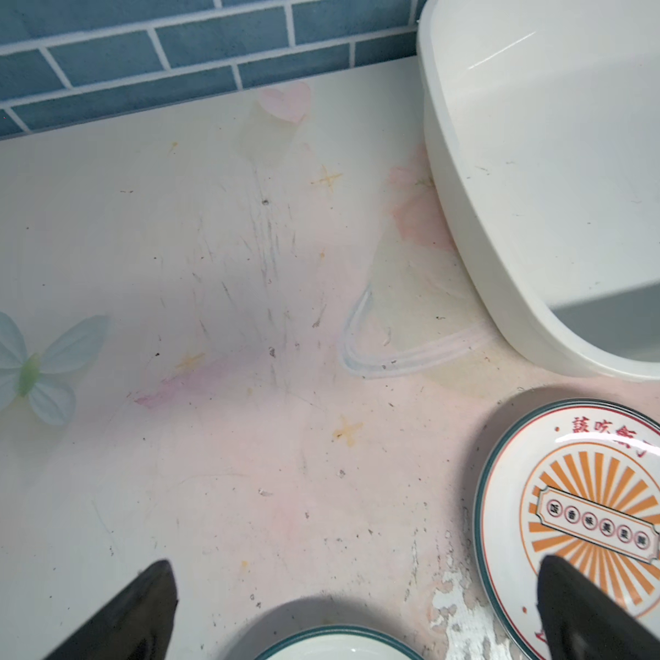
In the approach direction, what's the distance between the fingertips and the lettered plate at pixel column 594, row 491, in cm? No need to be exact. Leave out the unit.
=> 14
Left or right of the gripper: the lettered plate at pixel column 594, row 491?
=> right
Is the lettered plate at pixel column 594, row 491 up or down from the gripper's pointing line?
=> down
